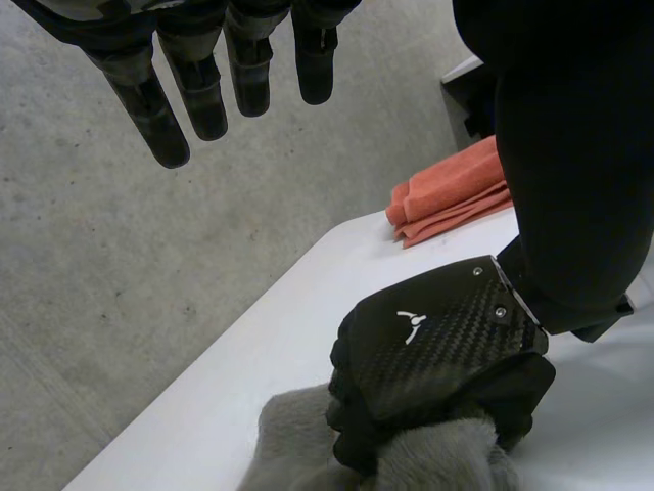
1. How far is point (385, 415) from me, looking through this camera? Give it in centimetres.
19.1 centimetres
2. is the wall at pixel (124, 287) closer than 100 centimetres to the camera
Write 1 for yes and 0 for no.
1
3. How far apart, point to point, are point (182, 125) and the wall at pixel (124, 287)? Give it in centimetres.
32.3 centimetres
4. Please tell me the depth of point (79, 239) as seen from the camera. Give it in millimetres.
596 millimetres
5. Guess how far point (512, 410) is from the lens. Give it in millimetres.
193 millimetres
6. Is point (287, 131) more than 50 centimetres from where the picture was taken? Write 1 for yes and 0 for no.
1
